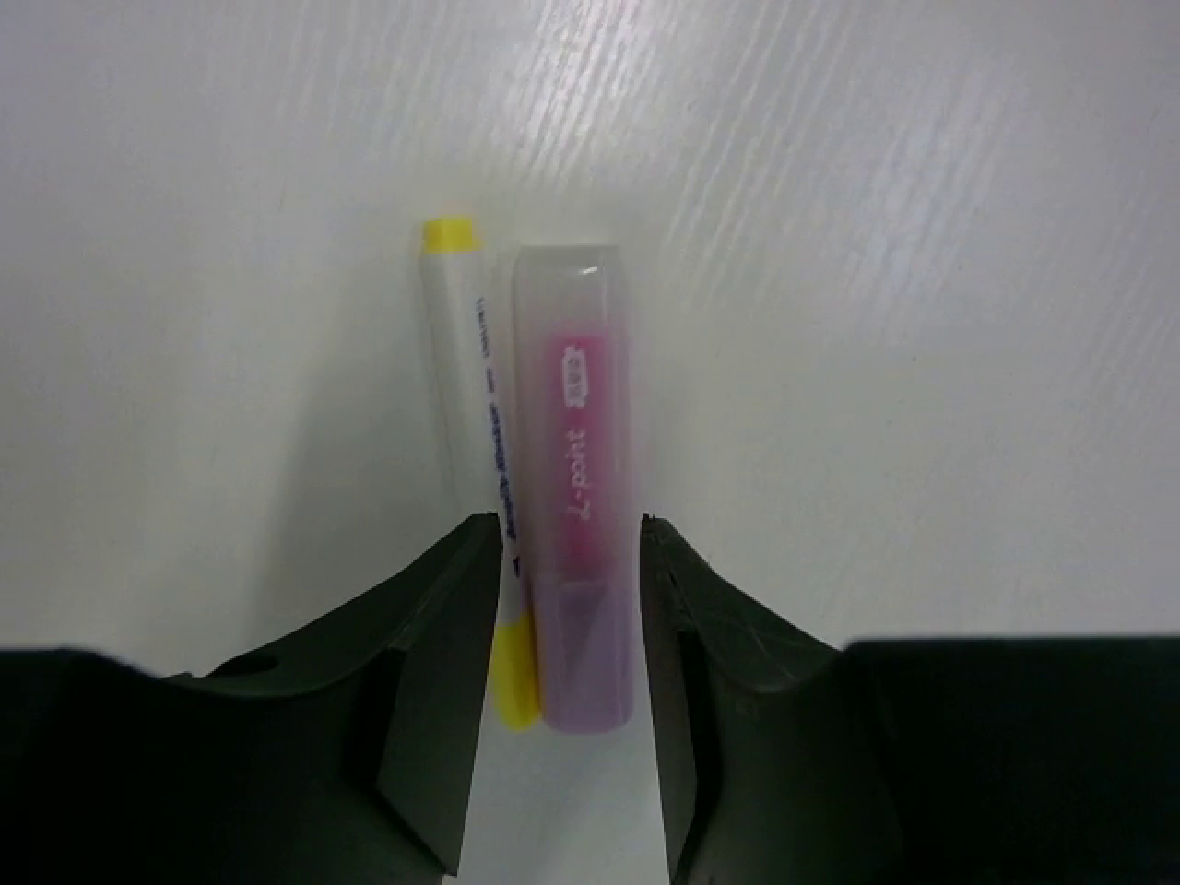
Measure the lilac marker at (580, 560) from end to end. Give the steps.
Real span ≈ 11.5 cm
Endpoints: (565, 247), (589, 732)
Apparent span = √((589 − 565)² + (732 − 247)²) = 486 px
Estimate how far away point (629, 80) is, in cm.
14.8
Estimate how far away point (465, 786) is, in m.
0.117
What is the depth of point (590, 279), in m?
0.151
